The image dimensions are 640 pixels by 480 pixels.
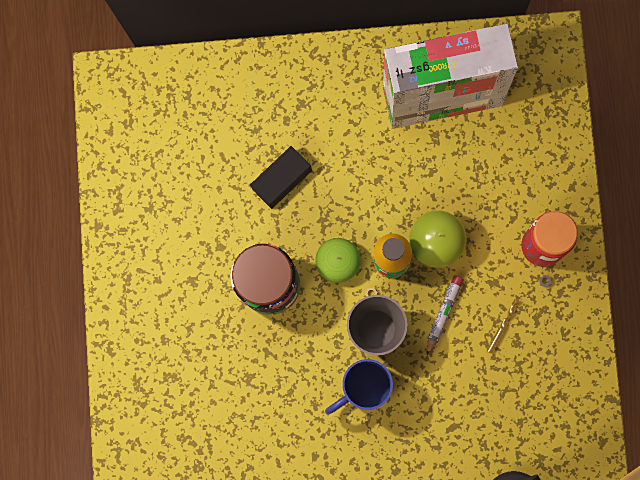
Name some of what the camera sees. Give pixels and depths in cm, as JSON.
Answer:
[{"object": "cup", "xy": [377, 325], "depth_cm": 189.3}, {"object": "box", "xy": [448, 75], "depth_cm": 171.5}]

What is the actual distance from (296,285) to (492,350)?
0.996 feet

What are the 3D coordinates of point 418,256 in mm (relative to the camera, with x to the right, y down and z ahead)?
(141, 24, 1856)

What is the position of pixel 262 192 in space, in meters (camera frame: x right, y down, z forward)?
(-0.083, -0.069, 1.884)

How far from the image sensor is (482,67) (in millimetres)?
1714

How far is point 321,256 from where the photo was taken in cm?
186.1

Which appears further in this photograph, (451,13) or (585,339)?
(451,13)

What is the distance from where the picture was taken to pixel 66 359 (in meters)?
2.672

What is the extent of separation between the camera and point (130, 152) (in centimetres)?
194.6

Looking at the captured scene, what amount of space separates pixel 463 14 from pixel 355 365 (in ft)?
3.297

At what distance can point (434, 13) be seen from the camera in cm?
255.6

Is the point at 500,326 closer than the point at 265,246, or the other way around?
the point at 265,246

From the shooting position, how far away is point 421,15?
2.563 m

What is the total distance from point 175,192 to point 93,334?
0.793ft

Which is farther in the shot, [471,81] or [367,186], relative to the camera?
[367,186]

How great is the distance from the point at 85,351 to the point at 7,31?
2.314 ft

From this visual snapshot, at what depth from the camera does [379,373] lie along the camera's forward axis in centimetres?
188.3

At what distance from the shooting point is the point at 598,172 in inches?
105.47
